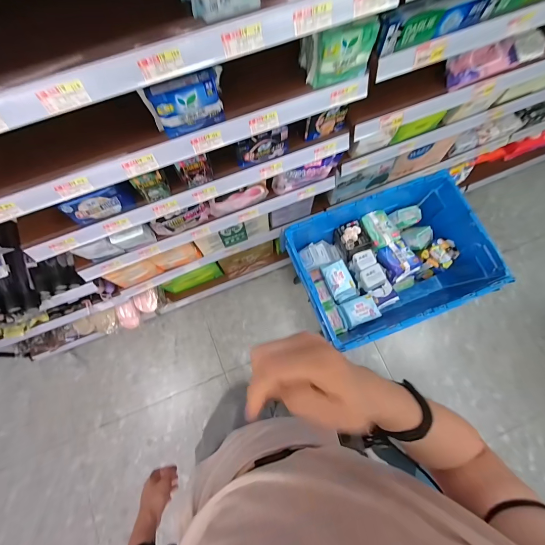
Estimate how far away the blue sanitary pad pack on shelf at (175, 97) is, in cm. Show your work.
Edge pixels: (138, 95), (222, 69)
True size ≈ 16.2 cm
Size in pixels = √((222 − 138)² + (95 − 69)²) = 88 px
Focal length ≈ 290 px
Depth = focal length × true size ÷ size in pixels = 290 × 16.2 ÷ 88 = 53.4 cm
